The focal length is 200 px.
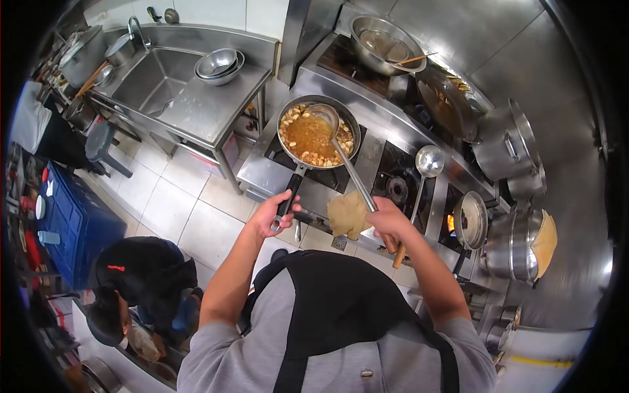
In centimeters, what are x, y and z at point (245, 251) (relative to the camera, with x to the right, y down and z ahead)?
(-15.7, 12.8, 43.0)

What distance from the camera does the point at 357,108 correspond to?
32.04 inches

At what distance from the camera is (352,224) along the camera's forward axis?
2.175 feet

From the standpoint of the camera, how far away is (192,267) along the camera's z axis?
2.953 ft

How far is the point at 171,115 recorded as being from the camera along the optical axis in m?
0.558

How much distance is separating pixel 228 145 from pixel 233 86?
55.5 centimetres

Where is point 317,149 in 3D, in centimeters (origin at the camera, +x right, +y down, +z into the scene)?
(1.3, -15.1, 65.4)

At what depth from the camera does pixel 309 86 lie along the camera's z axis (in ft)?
2.621

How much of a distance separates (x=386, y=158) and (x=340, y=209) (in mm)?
318

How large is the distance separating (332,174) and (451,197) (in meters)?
0.623

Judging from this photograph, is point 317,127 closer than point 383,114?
Yes

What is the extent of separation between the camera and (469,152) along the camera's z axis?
0.776m

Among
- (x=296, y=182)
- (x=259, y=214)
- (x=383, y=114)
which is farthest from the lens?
(x=383, y=114)

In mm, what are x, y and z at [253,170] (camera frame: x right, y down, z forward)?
(-207, -83, 670)

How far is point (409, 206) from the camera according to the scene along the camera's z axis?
0.835m

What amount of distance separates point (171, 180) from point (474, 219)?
2.012 m

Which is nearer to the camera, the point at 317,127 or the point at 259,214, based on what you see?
the point at 259,214

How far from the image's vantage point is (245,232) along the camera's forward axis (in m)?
0.460

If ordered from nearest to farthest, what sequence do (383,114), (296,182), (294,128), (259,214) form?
1. (259,214)
2. (296,182)
3. (294,128)
4. (383,114)

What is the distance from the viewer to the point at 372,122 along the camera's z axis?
2.678 feet

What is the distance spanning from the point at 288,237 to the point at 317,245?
0.778ft

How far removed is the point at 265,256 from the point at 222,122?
98.1 centimetres

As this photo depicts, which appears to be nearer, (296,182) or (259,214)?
(259,214)
